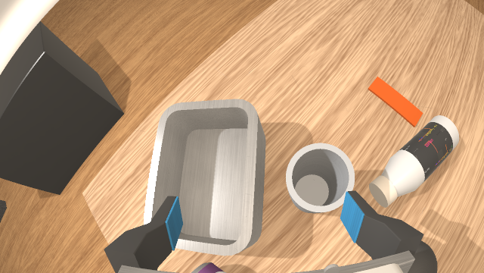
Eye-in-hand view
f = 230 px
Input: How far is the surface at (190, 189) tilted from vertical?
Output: 90°
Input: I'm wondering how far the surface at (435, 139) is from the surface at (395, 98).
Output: 8.2 cm
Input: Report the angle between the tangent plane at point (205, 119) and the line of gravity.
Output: 0°
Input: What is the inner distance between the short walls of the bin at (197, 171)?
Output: 12.4 cm
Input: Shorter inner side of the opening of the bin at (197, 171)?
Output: 8.6 cm
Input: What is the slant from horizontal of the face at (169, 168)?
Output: 90°
